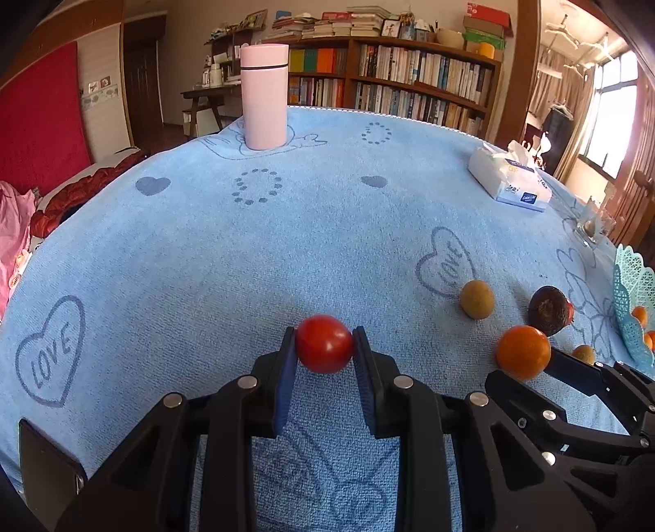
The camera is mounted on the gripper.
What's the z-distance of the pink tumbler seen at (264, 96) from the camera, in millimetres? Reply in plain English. The depth of the pink tumbler seen at (264, 96) is 268 millimetres.
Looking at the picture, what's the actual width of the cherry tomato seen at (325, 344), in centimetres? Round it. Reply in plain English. A grasp on the cherry tomato seen at (325, 344) requires a jaw opening of about 3 centimetres.
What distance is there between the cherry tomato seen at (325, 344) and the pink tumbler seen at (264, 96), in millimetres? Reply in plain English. A straight line from the cherry tomato seen at (325, 344) to the pink tumbler seen at (264, 96) would be 317 millimetres long.
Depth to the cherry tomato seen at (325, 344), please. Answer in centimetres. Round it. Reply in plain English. The distance between the lens and the cherry tomato seen at (325, 344) is 10 centimetres.
